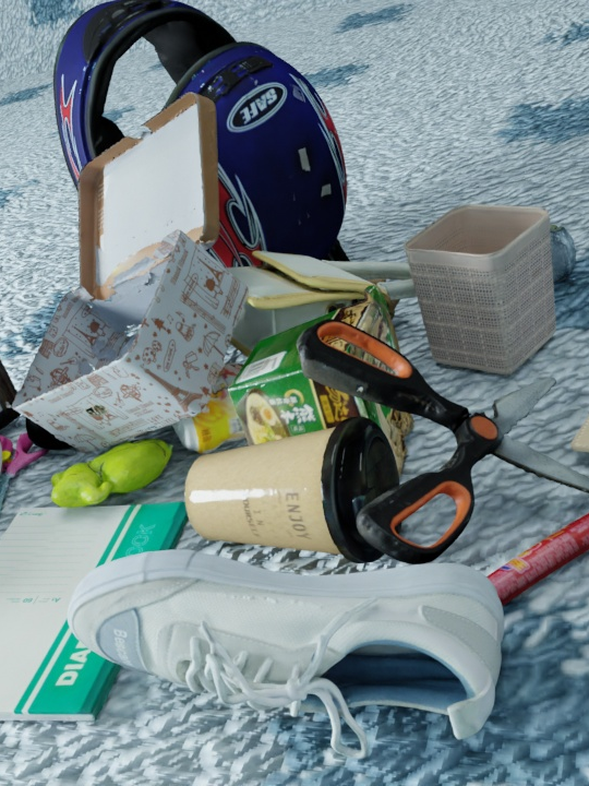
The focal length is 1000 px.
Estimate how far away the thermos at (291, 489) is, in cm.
65.9
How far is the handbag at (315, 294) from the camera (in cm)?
85.9
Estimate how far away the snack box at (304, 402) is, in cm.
73.3
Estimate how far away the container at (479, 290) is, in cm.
80.8
